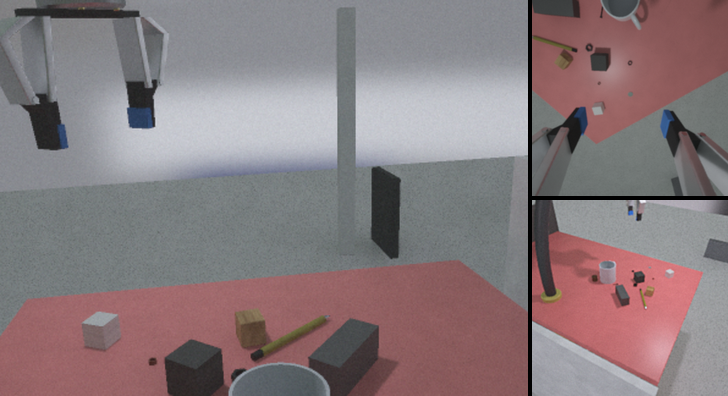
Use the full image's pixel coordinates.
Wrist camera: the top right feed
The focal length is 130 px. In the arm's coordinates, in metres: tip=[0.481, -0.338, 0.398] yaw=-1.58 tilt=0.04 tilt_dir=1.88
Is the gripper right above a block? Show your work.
Block: at (563, 61)
Going straight down, the gripper lands at: (629, 60)
Error right in the picture ~ -0.202 m
Error up in the picture ~ -0.003 m
Picture right, in the arm's axes = (cos(yaw), sin(yaw)) = (cos(-1.58), sin(-1.58)) = (-0.009, -1.000)
Picture up, in the arm's axes = (-sin(yaw), cos(yaw)) = (1.000, -0.009)
Move = error right * picture right + error up * picture up = -0.202 * (-0.009, -1.000) + (-0.003) * (1.000, -0.009) = (-0.001, 0.202) m
Goal = tip + move = (0.481, -0.338) + (-0.001, 0.202) = (0.480, -0.136) m
Distance to move = sqrt((-0.001)**2 + 0.202**2) = 0.202 m
Lined up (within 0.02 m)? 0.202 >= 0.02, so no
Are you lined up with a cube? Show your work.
Cube: at (599, 61)
Going straight down, the gripper lands at: (629, 60)
Error right in the picture ~ -0.088 m
Error up in the picture ~ 0.001 m
Picture right, in the arm's axes = (cos(yaw), sin(yaw)) = (cos(-1.58), sin(-1.58)) = (-0.009, -1.000)
Picture up, in the arm's axes = (-sin(yaw), cos(yaw)) = (1.000, -0.009)
Move = error right * picture right + error up * picture up = -0.088 * (-0.009, -1.000) + 0.001 * (1.000, -0.009) = (0.002, 0.088) m
Goal = tip + move = (0.481, -0.338) + (0.002, 0.088) = (0.483, -0.250) m
Distance to move = sqrt(0.002**2 + 0.088**2) = 0.088 m
Lined up (within 0.02 m)? 0.088 >= 0.02, so no
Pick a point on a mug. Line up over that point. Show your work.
Mug: at (622, 10)
Going straight down, the gripper lands at: (629, 60)
Error right in the picture ~ -0.025 m
Error up in the picture ~ 0.132 m
Picture right, in the arm's axes = (cos(yaw), sin(yaw)) = (cos(-1.58), sin(-1.58)) = (-0.009, -1.000)
Picture up, in the arm's axes = (-sin(yaw), cos(yaw)) = (1.000, -0.009)
Move = error right * picture right + error up * picture up = -0.025 * (-0.009, -1.000) + 0.132 * (1.000, -0.009) = (0.132, 0.024) m
Goal = tip + move = (0.481, -0.338) + (0.132, 0.024) = (0.613, -0.314) m
Distance to move = sqrt(0.132**2 + 0.024**2) = 0.134 m
Lined up to begin with (within 0.02 m)? 0.134 >= 0.02, so no
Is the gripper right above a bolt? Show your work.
Bolt: at (601, 12)
Going straight down, the gripper lands at: (629, 60)
Error right in the picture ~ -0.083 m
Error up in the picture ~ 0.125 m
Picture right, in the arm's axes = (cos(yaw), sin(yaw)) = (cos(-1.58), sin(-1.58)) = (-0.009, -1.000)
Picture up, in the arm's axes = (-sin(yaw), cos(yaw)) = (1.000, -0.009)
Move = error right * picture right + error up * picture up = -0.083 * (-0.009, -1.000) + 0.125 * (1.000, -0.009) = (0.126, 0.082) m
Goal = tip + move = (0.481, -0.338) + (0.126, 0.082) = (0.607, -0.256) m
Distance to move = sqrt(0.126**2 + 0.082**2) = 0.150 m
Lined up (within 0.02 m)? 0.150 >= 0.02, so no
